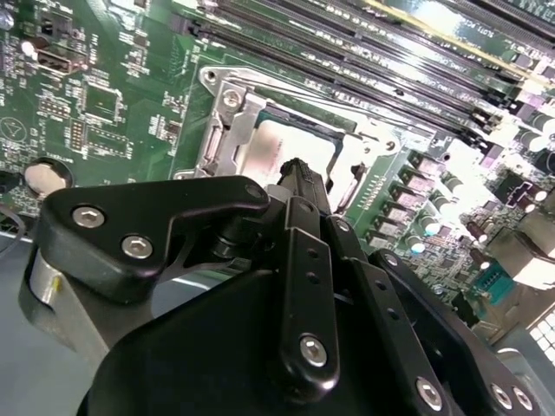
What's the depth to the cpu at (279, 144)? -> 0.167 meters
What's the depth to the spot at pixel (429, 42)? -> 0.149 meters
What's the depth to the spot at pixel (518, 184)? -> 0.180 meters
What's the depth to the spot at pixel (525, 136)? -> 0.172 meters
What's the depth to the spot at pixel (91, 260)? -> 0.068 meters
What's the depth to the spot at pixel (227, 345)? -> 0.066 meters
